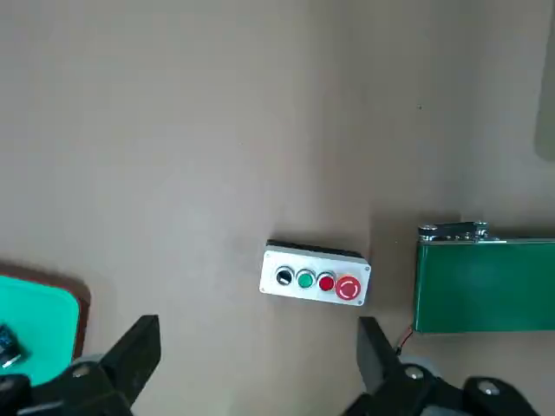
How far is the spot at pixel (350, 61) to the control box at pixel (314, 278)?
Looks like 350 millimetres.
Estimate the camera's range to the spot at pixel (294, 96).
Depth: 546 millimetres.
distance the spot at pixel (303, 282) and the spot at pixel (294, 96)
298 millimetres or so.
What distance separates the spot at pixel (75, 212) from the camera?
579 millimetres.
Give me the range from the camera to the control box at pixel (314, 278).
It's 525 millimetres away.
What distance is the spot at pixel (17, 209) from the camera at?
It's about 577 millimetres away.
How far apart are the spot at pixel (489, 273) and the spot at pixel (464, 74) in real space, point to point?
Close to 325 millimetres.
